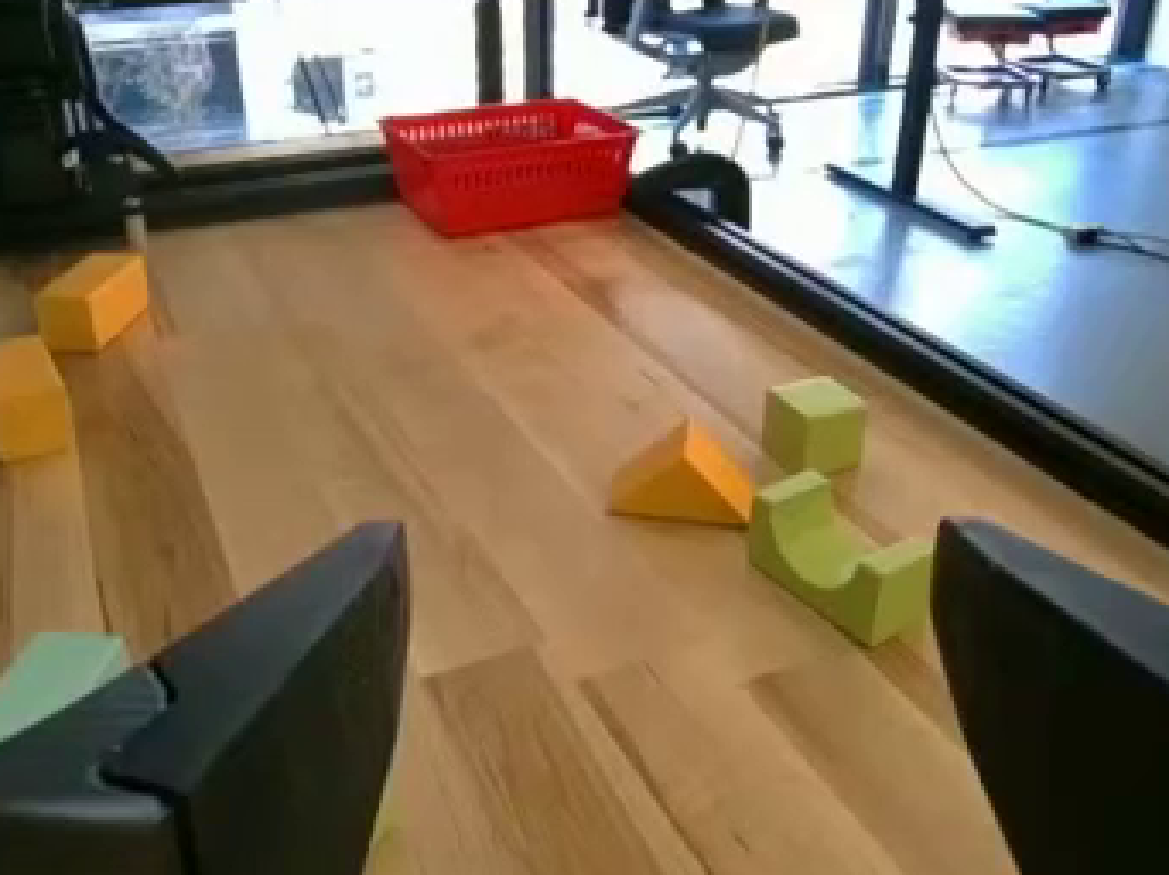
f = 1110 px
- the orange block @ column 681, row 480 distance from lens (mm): 423
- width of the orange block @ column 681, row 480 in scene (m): 0.047
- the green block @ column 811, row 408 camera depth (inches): 17.7
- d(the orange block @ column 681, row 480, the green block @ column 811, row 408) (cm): 6.6
